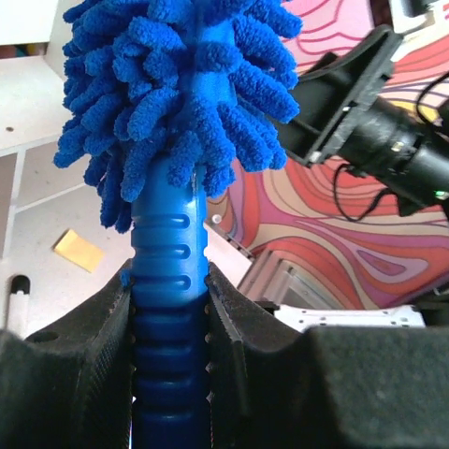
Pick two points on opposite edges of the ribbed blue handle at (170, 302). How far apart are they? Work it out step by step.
Actual size ≈ 2.2 cm
Edges: (133, 303), (206, 302)
Apparent size = √((206 − 133)² + (303 − 302)²) = 73 px
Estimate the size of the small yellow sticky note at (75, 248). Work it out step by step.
Actual size ≈ 7.6 cm
Edges: (60, 239), (97, 263)
Apparent size = √((97 − 60)² + (263 − 239)²) = 44 px
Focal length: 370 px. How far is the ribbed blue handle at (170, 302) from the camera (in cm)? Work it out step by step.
Depth = focal length × actual size / apparent size = 370 × 2.2 / 73 = 11.2 cm
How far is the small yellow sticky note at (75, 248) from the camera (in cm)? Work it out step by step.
Depth = focal length × actual size / apparent size = 370 × 7.6 / 44 = 63.9 cm
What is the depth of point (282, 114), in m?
0.107
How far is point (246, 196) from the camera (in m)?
0.821
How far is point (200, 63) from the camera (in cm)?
9.7
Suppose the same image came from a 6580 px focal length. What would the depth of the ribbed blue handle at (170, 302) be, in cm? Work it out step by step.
Depth = focal length × actual size / apparent size = 6580 × 2.2 / 73 = 198.3 cm
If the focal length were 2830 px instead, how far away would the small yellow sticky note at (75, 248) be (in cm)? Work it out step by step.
Depth = focal length × actual size / apparent size = 2830 × 7.6 / 44 = 488.8 cm
